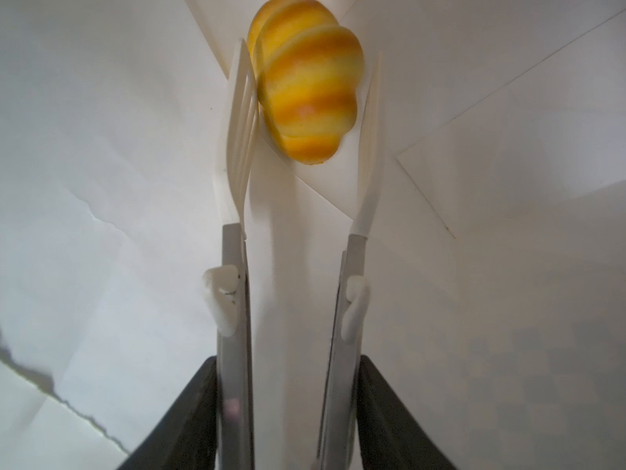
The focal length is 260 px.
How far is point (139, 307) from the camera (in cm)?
17.2
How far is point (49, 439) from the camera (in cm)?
16.6
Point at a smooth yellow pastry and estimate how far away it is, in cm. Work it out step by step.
Pixel: (306, 53)
Opposite edges: (258, 89), (363, 67)
Apparent size = sqrt((363 - 258)^2 + (89 - 67)^2) = 107 px
True size ≈ 5.5 cm
Depth = focal length * true size / apparent size = 260 * 5.5 / 107 = 13.4 cm
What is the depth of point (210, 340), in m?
0.19
